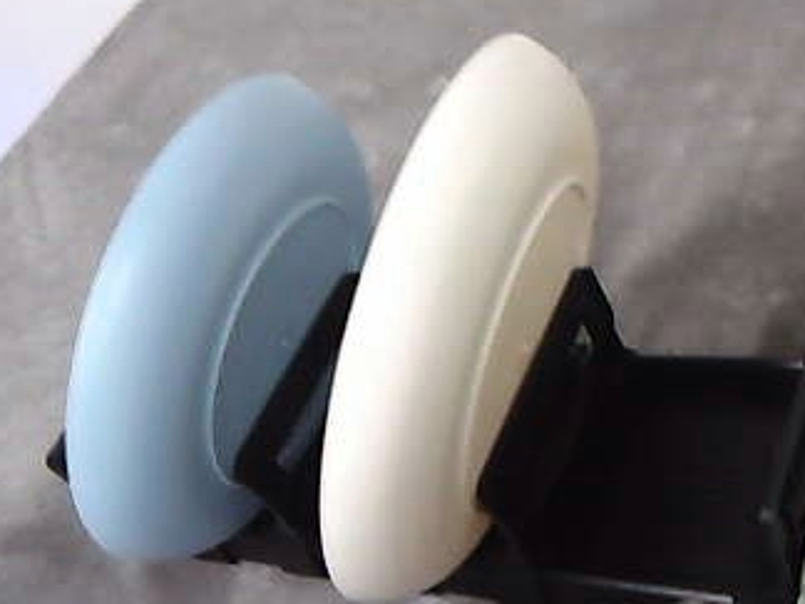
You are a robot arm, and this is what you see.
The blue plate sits 39.2 cm from the camera.
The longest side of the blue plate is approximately 19.0 cm.
